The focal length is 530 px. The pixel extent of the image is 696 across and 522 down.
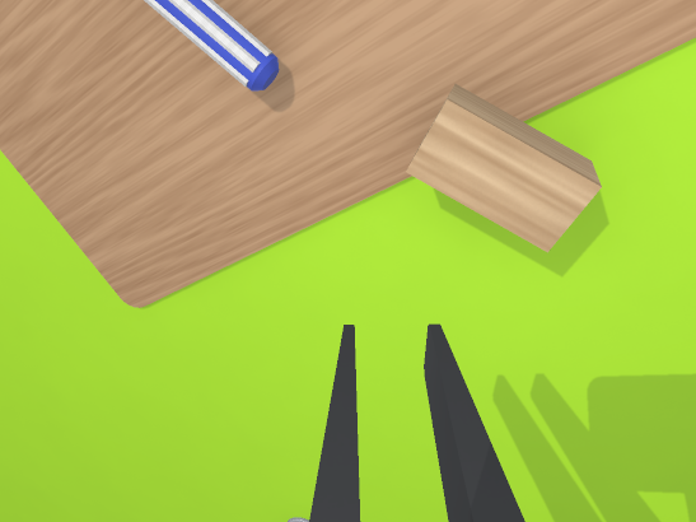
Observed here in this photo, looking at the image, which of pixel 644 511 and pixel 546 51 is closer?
pixel 546 51

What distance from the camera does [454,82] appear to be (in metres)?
0.193

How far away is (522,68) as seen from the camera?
0.185m

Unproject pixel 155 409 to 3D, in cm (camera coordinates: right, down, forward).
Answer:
(-12.1, 9.4, 33.6)

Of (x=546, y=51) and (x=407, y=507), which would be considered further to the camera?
(x=407, y=507)

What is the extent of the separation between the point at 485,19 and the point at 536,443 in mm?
200

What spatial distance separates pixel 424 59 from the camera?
0.631ft

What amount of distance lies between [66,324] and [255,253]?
145 millimetres

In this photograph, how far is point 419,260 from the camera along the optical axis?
235mm

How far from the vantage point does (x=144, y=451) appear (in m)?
0.362

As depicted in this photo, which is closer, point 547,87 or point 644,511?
point 547,87

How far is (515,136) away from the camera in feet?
0.564

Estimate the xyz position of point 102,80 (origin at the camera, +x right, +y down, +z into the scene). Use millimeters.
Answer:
(-107, -79, 232)

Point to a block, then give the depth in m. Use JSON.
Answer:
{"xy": [504, 169], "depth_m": 0.176}

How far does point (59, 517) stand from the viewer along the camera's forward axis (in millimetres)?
439

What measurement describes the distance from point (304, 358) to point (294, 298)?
37 millimetres

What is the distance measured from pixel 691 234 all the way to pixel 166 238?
230 mm

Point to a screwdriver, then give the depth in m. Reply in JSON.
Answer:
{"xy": [197, 17], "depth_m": 0.191}

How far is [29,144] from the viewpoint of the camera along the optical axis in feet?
0.853
